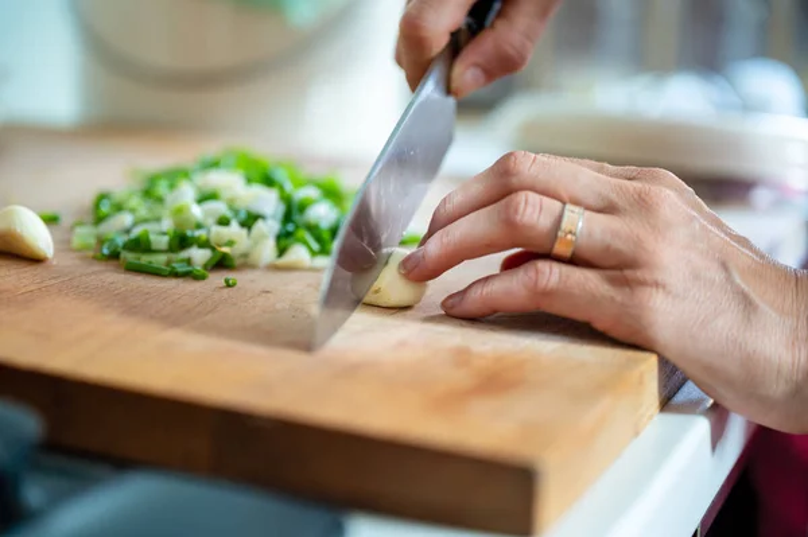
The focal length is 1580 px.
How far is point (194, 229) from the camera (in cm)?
65.4
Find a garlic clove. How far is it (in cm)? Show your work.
Pixel: (395, 285)
Edge pixels: (384, 307), (408, 251)
Size in the image = √((408 - 384)² + (307 - 251)²) = 61 px
Actual size ≈ 2.2 cm
Distance from the camera = focal length × actual size / size in the image = 1580 × 2.2 / 61 = 57.0 cm
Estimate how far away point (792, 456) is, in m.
0.668
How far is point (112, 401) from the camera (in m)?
0.475
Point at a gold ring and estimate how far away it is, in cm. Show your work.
Pixel: (567, 233)
Edge pixels: (559, 260), (575, 205)
Size in the image = √((575 - 559)² + (260 - 205)²) = 57 px
Actual size ≈ 2.0 cm
Distance from the camera = focal length × actual size / size in the image = 1580 × 2.0 / 57 = 55.4 cm
